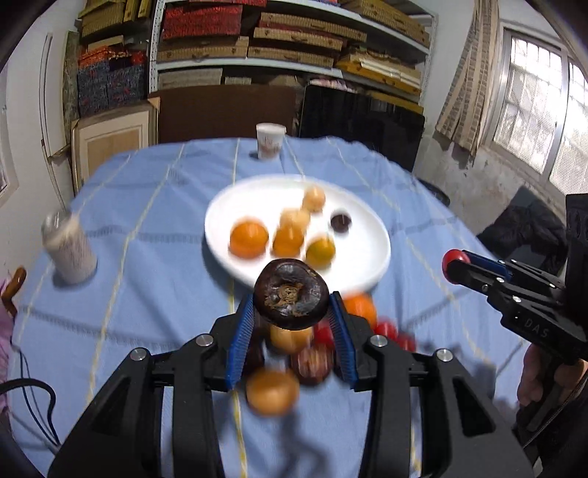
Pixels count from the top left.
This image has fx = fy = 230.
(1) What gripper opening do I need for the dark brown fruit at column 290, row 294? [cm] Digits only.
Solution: 3.9
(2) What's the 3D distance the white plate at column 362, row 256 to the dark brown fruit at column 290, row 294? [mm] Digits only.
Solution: 217
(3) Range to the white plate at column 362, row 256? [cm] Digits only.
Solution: 30.3
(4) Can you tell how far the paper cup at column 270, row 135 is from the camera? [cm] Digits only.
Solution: 48.0
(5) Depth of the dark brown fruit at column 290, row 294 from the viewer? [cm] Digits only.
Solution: 11.1
